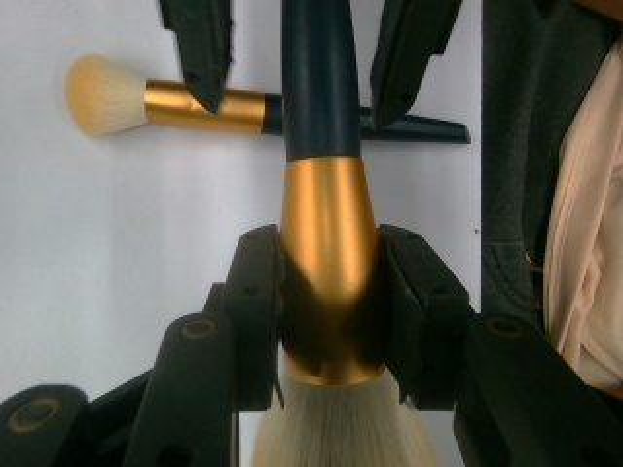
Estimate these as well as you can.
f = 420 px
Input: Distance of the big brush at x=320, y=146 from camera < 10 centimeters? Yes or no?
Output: Yes
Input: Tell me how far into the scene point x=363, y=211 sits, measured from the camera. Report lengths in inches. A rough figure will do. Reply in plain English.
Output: The estimated depth of point x=363, y=211 from the camera is 3 inches.
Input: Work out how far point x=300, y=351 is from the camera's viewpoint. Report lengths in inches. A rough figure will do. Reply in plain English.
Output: Seen from the camera, point x=300, y=351 lies at a depth of 3 inches.
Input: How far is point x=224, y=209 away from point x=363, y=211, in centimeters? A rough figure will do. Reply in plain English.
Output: A string stretched from point x=224, y=209 to point x=363, y=211 would measure 11 centimeters.
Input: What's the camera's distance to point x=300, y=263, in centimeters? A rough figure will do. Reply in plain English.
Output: Looking through the camera, point x=300, y=263 is about 8 centimeters away.
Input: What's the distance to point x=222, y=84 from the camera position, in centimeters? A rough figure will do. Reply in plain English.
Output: The distance from the camera to point x=222, y=84 is 11 centimeters.
